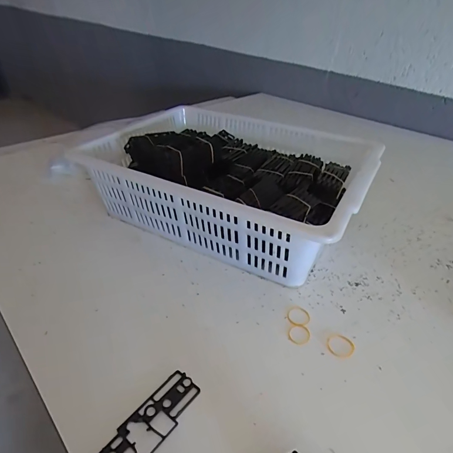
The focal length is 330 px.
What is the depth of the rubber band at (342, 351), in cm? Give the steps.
Edge pixels: (326, 346), (355, 346)
Physical size: about 3.6 cm
Apparent size = 355 - 326 = 29 px
Depth = focal length * physical size / apparent size = 330 * 3.6 / 29 = 41.0 cm
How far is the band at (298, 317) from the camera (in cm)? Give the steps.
Edge pixels: (286, 316), (310, 316)
Physical size: about 3.3 cm
Apparent size = 310 - 286 = 24 px
Depth = focal length * physical size / apparent size = 330 * 3.3 / 24 = 45.4 cm
